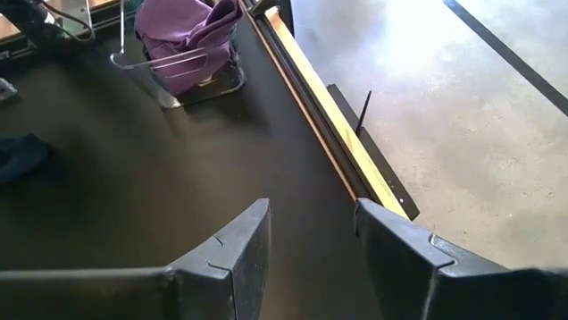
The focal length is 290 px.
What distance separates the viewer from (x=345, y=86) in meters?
1.534

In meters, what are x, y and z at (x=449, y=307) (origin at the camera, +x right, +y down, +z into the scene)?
(0.032, 0.028, 0.054)

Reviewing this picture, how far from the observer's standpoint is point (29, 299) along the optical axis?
37 mm

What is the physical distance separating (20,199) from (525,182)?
1.628 metres

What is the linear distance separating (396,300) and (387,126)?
1.425 metres

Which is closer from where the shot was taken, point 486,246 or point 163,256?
point 163,256

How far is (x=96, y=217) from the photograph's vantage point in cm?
39.8

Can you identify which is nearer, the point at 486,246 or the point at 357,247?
the point at 357,247

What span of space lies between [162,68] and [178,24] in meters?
0.083

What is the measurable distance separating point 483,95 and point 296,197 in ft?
4.877

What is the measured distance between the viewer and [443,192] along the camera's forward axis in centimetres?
123.7

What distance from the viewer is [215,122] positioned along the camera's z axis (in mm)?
449

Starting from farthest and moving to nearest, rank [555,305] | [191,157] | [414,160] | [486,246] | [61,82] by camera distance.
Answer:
[414,160]
[486,246]
[61,82]
[191,157]
[555,305]

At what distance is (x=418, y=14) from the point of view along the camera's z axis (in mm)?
1712

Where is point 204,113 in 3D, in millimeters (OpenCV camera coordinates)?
(-124, -74, 459)

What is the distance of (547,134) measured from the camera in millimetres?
1305

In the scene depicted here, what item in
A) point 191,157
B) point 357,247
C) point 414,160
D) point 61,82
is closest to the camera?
point 357,247

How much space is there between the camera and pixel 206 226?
37.7cm

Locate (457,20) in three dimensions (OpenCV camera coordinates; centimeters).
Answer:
(101.3, -81.6, 166.3)

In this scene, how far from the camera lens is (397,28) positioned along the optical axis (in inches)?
66.21

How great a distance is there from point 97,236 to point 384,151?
3.958 ft

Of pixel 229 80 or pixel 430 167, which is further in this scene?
pixel 430 167

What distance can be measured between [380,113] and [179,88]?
3.927 ft
